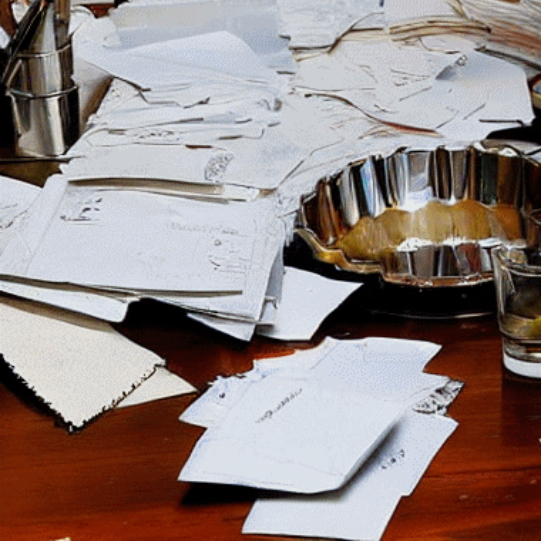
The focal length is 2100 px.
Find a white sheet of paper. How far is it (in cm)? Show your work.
Pixel: (328, 368)
Opposite edges: (182, 413), (439, 348)
Size in pixels = √((439 - 182)² + (413 - 348)²) = 265 px
Actual size ≈ 19.3 cm
Depth = focal length × actual size / size in pixels = 2100 × 19.3 / 265 = 152.9 cm
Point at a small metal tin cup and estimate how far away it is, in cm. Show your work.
Pixel: (44, 121)
Opposite edges: (14, 137), (79, 106)
Size in pixels = √((79 - 14)² + (137 - 106)²) = 72 px
Actual size ≈ 6.5 cm
Depth = focal length × actual size / size in pixels = 2100 × 6.5 / 72 = 189.6 cm
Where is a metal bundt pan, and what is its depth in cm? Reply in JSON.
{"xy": [434, 209], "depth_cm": 178.2}
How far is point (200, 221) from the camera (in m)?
1.675
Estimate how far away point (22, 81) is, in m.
1.893
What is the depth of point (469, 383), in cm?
151.2
